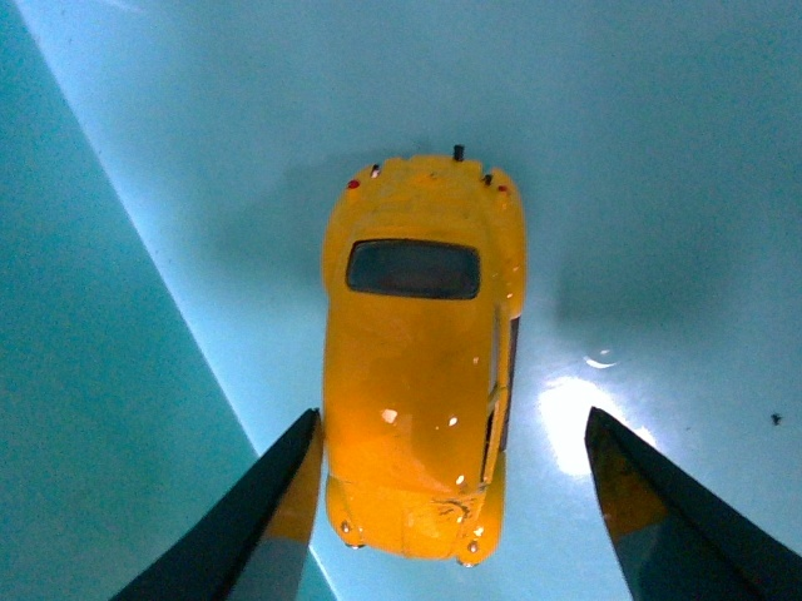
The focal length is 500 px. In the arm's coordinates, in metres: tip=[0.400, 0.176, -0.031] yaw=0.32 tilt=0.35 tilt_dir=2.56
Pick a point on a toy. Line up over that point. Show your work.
Toy: at (420, 377)
Where the gripper would land: (444, 412)
Gap right in the image ≈ -0.004 m
Gap up in the image ≈ 0.011 m
Image right, in the arm's axes = (cos(yaw), sin(yaw)) = (cos(0.32), sin(0.32)) = (0.949, 0.315)
Image up, in the arm's axes = (-sin(yaw), cos(yaw)) = (-0.315, 0.949)
Move = gap right * image right + gap up * image up = -0.004 * (0.949, 0.315) + 0.011 * (-0.315, 0.949) = (-0.007, 0.009) m
Goal = tip + move = (0.400, 0.176) + (-0.007, 0.009) = (0.393, 0.185) m
Length of the move = sqrt((-0.007)^2 + 0.009^2) = 0.011 m
Lined up already (within 0.02 m)? 0.011 < 0.02, so yes
